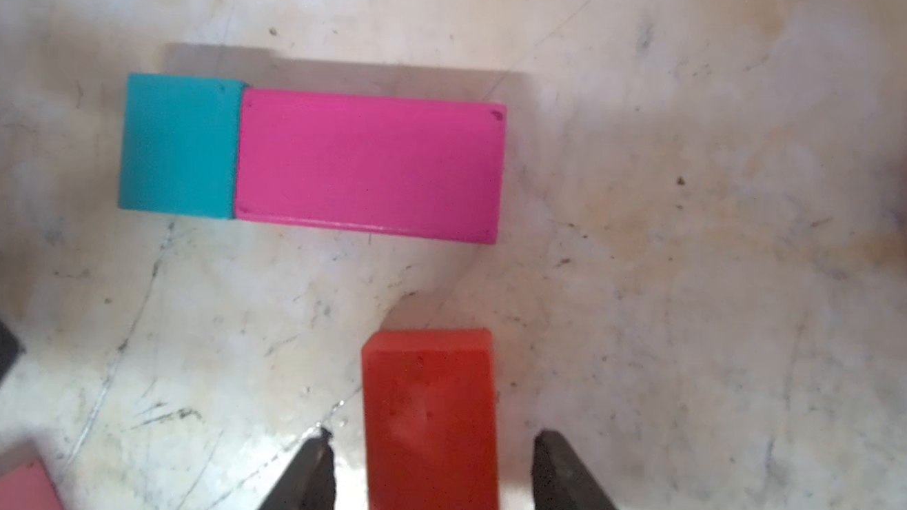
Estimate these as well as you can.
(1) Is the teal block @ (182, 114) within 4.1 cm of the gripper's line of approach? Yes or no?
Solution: No.
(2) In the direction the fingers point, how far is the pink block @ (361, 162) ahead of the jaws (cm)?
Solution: 3.4 cm.
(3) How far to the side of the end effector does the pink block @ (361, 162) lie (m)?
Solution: Left 0.015 m.
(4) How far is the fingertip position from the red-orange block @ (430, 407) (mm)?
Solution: 13 mm.
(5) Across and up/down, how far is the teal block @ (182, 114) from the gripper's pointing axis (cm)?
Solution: Left 5.7 cm / up 5.9 cm.
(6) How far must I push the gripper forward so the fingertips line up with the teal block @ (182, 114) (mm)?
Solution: 43 mm.
